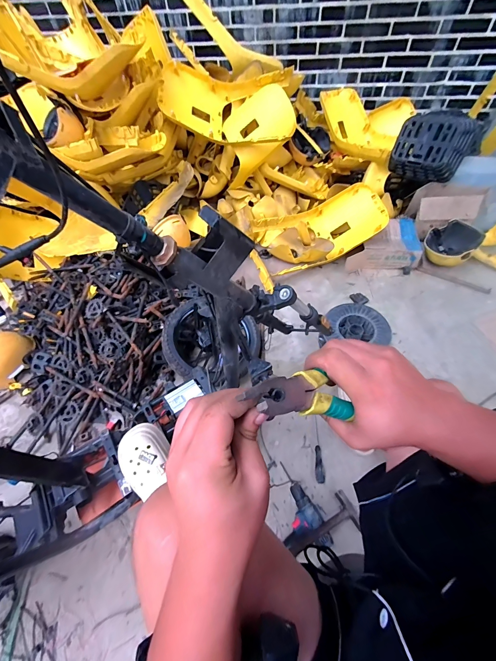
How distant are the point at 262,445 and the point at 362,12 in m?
2.38

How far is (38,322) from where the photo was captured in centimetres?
123.8

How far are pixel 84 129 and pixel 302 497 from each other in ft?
6.09

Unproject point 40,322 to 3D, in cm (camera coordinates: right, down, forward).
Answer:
(-88.2, -3.3, 122.5)

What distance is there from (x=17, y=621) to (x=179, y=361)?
2.711ft

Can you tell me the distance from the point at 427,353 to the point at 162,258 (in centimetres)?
129.5

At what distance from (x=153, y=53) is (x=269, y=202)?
36.32 inches

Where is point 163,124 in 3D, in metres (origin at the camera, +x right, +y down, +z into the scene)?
(-0.444, -1.088, 1.520)

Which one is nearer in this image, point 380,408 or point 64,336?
point 380,408

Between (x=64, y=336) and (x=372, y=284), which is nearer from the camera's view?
(x=64, y=336)

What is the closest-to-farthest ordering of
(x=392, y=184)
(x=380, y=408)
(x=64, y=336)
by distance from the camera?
(x=380, y=408)
(x=64, y=336)
(x=392, y=184)

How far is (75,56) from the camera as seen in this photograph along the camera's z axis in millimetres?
1473

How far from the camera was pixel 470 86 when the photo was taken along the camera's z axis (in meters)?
1.85

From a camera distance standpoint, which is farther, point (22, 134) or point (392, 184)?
point (392, 184)

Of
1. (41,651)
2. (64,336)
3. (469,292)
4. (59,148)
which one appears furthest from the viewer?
(469,292)

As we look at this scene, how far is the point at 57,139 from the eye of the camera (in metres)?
1.36

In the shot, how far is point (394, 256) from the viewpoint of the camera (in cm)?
145.8

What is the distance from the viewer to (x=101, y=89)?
1.35 m

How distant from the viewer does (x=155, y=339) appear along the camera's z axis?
119.9 centimetres

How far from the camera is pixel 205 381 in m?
0.87

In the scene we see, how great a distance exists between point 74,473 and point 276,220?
4.619 ft

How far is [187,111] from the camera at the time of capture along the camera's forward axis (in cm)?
152.1

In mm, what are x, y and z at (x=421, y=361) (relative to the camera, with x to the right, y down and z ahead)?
(752, 135, 1247)
